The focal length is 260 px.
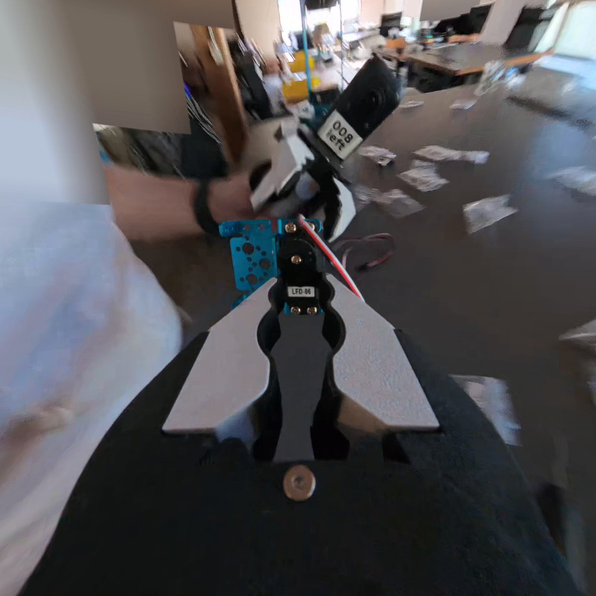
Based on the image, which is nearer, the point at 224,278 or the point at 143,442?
the point at 143,442

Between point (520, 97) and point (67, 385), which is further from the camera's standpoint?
point (520, 97)

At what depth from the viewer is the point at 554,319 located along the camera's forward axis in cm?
20.3

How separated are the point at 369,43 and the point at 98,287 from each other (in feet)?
18.587

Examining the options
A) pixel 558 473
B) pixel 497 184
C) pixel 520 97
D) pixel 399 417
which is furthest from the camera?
pixel 520 97

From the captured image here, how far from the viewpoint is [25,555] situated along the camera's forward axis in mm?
129

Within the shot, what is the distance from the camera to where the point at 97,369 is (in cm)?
16.6

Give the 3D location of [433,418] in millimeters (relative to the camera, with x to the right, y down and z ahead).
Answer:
(34, 30, 64)

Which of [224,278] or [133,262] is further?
[224,278]

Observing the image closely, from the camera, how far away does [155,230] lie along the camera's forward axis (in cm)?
33.0

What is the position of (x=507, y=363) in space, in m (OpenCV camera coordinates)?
(0.151, 0.048, 0.186)

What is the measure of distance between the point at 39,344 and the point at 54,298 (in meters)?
0.027

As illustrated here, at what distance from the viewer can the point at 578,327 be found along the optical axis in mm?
196

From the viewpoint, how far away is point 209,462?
62mm

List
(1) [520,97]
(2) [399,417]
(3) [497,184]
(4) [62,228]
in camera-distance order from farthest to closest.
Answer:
1. (1) [520,97]
2. (3) [497,184]
3. (4) [62,228]
4. (2) [399,417]

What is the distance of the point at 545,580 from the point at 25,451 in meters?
0.196

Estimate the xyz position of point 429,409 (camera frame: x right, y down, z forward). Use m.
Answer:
(0.034, 0.029, 0.066)

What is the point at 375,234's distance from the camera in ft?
1.020

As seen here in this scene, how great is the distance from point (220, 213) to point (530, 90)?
736 mm

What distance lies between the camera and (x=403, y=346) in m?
0.086

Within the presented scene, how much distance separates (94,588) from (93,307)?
6.83 inches

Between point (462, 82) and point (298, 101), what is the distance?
1.446m

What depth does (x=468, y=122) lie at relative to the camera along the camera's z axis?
50.8 cm
